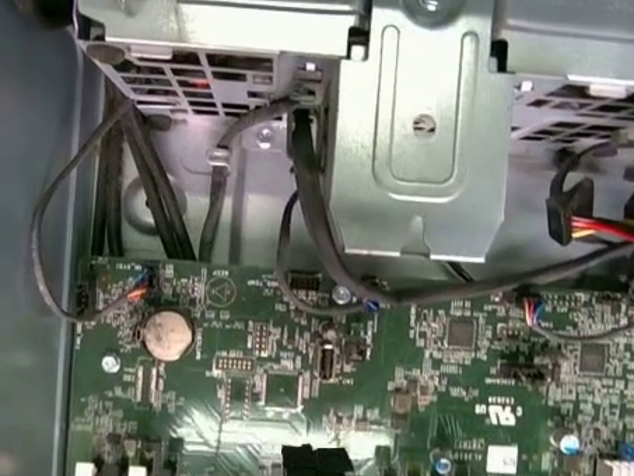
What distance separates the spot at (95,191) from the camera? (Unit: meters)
Around 0.239 meters.
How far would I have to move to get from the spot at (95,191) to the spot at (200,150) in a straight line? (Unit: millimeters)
About 50 millimeters, straight-line.
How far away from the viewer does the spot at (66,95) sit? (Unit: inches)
It's roughly 8.1 inches from the lens.
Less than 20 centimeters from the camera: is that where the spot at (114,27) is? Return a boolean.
true
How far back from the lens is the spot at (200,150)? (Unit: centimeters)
Its depth is about 24.6 centimeters.
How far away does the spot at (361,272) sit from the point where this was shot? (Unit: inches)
9.5 inches, roughly.
